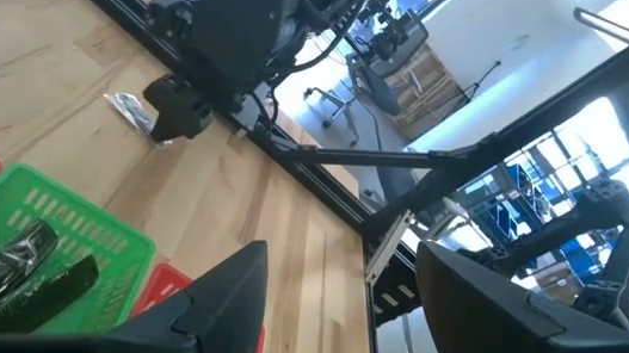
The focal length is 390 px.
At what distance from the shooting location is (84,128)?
1.295ft

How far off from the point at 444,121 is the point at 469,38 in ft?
2.999

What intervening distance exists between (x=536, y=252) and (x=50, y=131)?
2.616 ft

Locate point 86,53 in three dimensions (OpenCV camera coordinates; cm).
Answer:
(-27.3, -14.8, 46.4)

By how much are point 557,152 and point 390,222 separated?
4491 mm

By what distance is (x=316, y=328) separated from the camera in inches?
19.23

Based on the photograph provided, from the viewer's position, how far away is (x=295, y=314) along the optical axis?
18.59 inches

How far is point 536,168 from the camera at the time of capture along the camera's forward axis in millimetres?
4419

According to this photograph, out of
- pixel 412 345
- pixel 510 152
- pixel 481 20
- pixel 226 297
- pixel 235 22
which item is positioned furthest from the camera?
pixel 481 20

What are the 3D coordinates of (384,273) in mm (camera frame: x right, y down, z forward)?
(146, 202, 795)

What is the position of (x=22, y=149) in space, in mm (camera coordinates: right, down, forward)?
(-253, -23, 332)

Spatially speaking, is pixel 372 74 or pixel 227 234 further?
pixel 372 74

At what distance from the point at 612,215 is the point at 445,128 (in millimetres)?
3973

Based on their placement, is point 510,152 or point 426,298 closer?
point 426,298

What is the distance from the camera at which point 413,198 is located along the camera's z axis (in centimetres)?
69.5

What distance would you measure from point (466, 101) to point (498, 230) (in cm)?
148.8

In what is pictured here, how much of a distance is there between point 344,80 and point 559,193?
9.325 feet

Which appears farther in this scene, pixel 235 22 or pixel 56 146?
pixel 56 146

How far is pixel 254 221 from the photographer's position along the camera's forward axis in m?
0.522

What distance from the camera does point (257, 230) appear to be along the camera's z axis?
51.4 cm

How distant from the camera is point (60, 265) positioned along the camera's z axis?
27.9 cm

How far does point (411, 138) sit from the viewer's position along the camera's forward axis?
15.530 feet

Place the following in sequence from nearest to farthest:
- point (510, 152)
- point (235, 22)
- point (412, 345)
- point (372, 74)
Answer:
point (235, 22)
point (510, 152)
point (412, 345)
point (372, 74)
